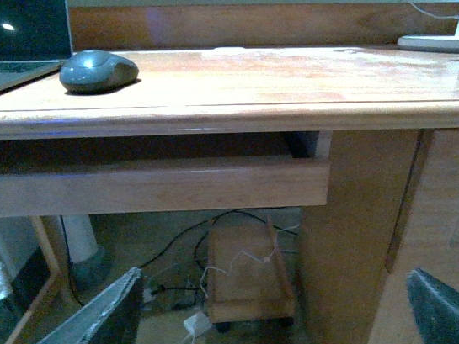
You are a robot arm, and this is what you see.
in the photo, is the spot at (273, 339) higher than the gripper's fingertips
no

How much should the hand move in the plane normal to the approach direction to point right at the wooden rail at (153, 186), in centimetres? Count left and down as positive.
[+10.0, +8.1]

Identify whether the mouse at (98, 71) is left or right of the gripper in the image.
left

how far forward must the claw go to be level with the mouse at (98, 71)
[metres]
0.280

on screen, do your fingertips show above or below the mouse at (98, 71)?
below

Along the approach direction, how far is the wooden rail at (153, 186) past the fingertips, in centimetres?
22.3

